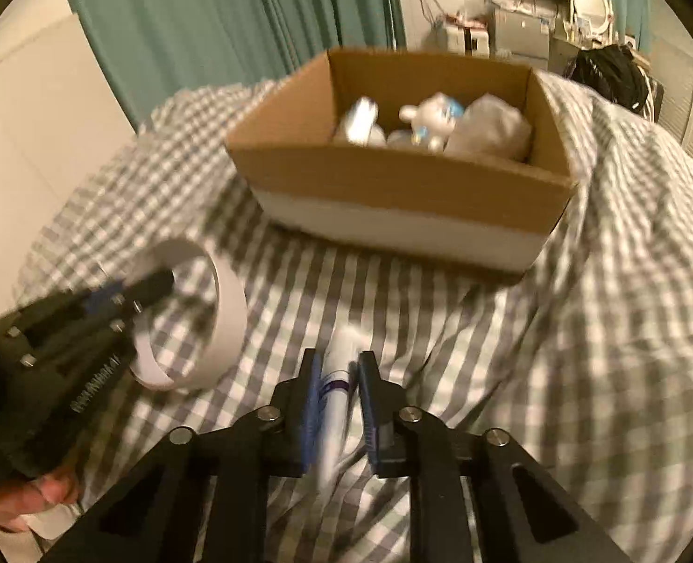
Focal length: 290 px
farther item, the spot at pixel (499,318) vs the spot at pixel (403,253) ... The spot at pixel (403,253)
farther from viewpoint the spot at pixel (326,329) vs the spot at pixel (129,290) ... The spot at pixel (326,329)
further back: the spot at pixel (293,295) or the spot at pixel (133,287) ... The spot at pixel (293,295)
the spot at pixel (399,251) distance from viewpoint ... 21.6 cm
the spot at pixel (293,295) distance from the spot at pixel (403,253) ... 9.0 cm
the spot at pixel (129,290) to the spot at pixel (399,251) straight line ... 18.7 cm
